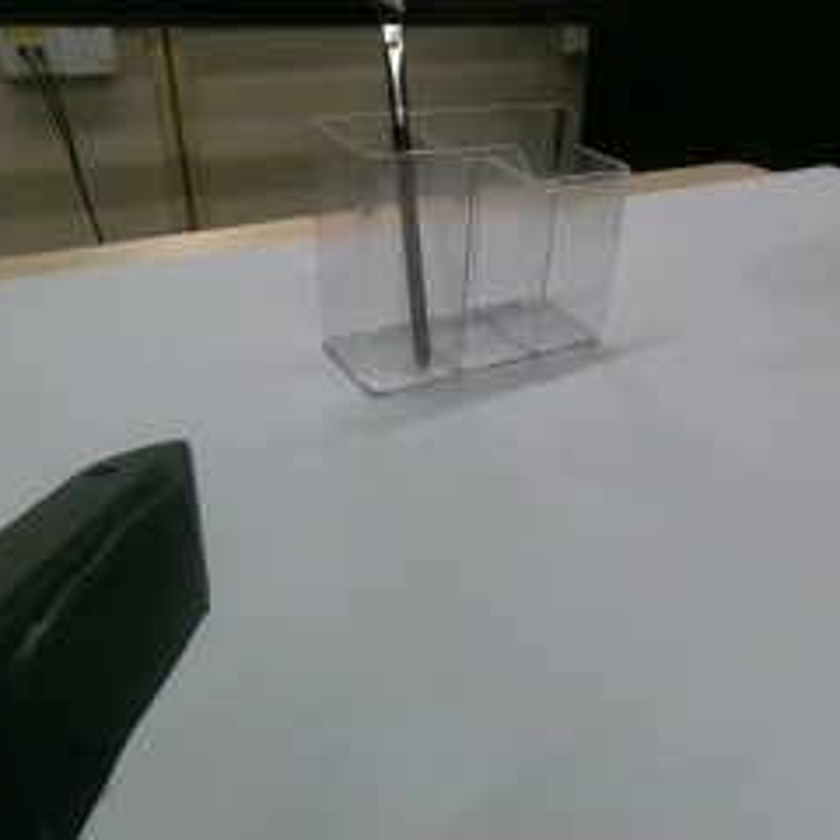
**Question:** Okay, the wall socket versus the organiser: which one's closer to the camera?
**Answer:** The organiser, by the look of it.

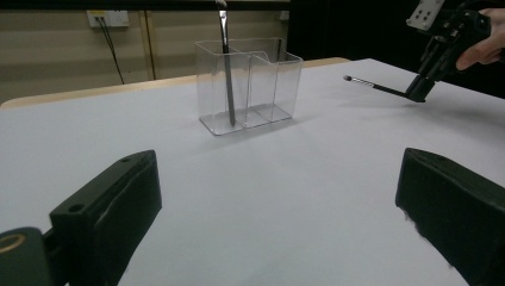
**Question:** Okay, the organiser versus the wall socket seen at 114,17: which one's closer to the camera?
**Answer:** The organiser, by the look of it.

